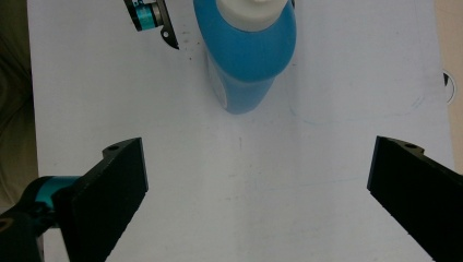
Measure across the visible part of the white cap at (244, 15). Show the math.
Actual size: about 2.7 cm
Edge pixels: (222, 15), (279, 15)
Size in pixels = 279 - 222 = 57 px
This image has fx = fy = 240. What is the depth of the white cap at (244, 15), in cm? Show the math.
Depth = focal length * actual size / size in pixels = 240 * 2.7 / 57 = 11.4 cm
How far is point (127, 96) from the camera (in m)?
0.28
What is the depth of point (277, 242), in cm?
27.8
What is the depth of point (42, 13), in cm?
28.3
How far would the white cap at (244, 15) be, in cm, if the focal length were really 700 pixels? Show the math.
Depth = focal length * actual size / size in pixels = 700 * 2.7 / 57 = 33.2 cm
